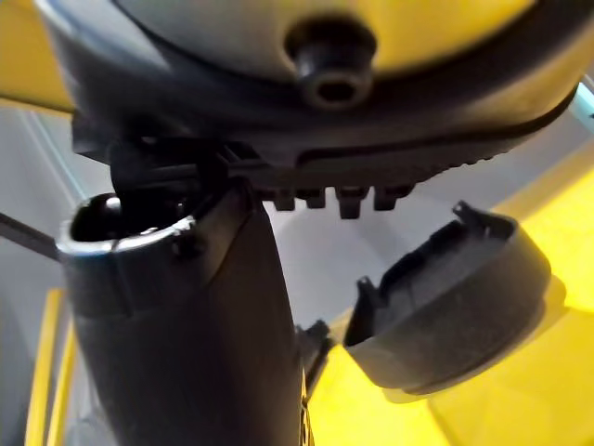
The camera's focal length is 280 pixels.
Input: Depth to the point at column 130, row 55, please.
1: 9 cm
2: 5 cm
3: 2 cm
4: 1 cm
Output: 2
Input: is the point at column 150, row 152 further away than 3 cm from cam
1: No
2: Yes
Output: 2
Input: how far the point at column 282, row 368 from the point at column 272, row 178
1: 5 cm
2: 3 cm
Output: 1
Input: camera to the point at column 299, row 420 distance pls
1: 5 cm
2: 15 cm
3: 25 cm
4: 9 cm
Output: 4
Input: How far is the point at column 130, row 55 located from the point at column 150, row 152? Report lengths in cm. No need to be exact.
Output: 2 cm
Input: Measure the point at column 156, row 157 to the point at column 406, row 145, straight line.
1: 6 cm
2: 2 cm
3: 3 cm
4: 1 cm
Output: 1
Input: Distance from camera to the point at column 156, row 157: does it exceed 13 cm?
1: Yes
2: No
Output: 2
